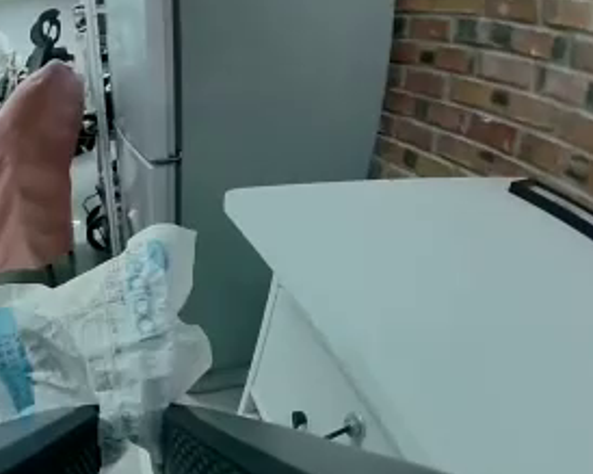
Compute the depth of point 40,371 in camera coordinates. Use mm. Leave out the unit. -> 87
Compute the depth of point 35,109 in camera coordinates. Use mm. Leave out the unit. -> 578
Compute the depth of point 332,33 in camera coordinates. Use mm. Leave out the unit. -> 638
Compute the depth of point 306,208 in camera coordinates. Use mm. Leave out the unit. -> 310
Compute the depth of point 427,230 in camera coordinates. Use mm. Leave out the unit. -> 329
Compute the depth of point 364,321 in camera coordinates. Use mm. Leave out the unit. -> 203
